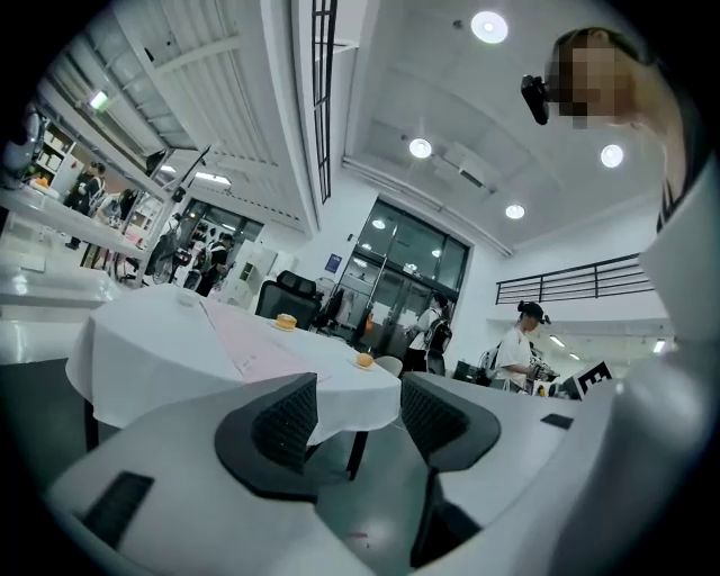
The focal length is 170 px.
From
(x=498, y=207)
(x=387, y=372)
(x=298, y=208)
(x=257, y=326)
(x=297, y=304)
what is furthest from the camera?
(x=498, y=207)

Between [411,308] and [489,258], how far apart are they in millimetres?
3353

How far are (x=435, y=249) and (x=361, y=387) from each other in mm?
5205

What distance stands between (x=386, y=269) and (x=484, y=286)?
328.1 centimetres

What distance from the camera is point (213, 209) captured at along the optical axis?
3.816m

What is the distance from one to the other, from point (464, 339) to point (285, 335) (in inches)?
203.28

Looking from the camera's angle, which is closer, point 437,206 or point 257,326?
point 257,326

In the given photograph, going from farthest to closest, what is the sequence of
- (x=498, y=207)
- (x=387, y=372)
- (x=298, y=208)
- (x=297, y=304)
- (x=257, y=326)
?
(x=498, y=207), (x=298, y=208), (x=297, y=304), (x=387, y=372), (x=257, y=326)

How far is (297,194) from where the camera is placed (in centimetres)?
247.2

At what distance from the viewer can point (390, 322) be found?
4.464 meters

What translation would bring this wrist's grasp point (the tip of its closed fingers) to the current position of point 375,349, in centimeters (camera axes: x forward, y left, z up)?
(417.9, -37.2, -155.3)

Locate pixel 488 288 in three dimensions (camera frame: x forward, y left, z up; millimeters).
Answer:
(4765, -4166, -16)

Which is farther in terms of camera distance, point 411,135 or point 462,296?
point 462,296

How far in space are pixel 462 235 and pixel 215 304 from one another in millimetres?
5935

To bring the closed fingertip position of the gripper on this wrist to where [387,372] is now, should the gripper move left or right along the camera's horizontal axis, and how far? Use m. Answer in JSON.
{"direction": "right", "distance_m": 0.141}

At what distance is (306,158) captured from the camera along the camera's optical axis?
6.467 ft

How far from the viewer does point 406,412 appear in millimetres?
86

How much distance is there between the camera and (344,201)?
14.371 feet

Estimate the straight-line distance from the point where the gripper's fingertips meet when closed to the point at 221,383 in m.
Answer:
0.389

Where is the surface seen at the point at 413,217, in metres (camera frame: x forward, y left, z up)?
(4.922, -1.636, 2.188)

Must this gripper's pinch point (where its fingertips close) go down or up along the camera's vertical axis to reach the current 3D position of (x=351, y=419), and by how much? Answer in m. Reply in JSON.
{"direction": "down", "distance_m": 0.427}

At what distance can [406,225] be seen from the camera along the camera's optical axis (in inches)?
191.28

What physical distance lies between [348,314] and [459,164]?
4.679 metres

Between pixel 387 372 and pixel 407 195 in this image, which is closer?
pixel 387 372

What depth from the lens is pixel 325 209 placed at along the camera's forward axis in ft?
14.026

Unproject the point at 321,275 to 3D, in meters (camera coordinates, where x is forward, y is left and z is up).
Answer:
(4.097, 0.968, 0.320)

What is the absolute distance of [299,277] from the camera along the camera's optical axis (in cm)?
147.4
